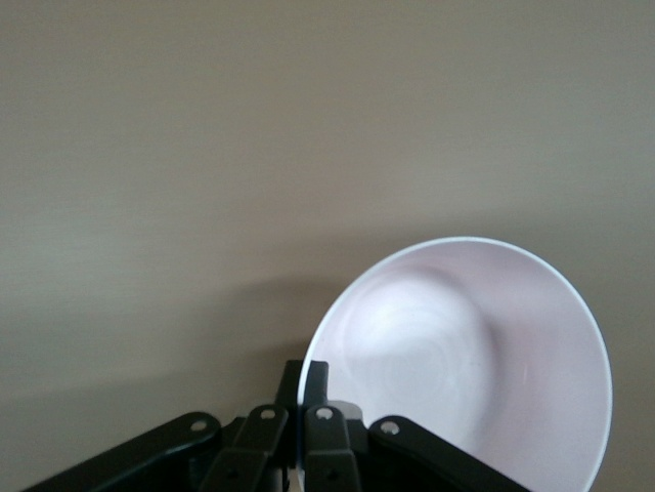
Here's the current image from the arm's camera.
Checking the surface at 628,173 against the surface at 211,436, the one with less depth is the surface at 211,436.
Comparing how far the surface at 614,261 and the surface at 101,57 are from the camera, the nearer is the surface at 101,57.
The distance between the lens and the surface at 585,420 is eighteen centimetres.
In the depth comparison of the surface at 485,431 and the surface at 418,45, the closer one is the surface at 485,431.
